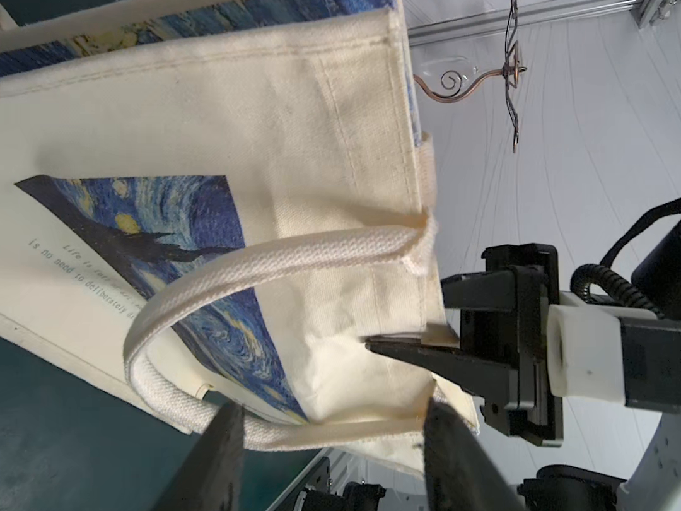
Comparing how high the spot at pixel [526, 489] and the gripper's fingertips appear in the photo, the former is lower.
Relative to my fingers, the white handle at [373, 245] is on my right.
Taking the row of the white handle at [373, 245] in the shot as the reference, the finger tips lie below it.
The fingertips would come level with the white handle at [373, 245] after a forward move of 6.5 cm.
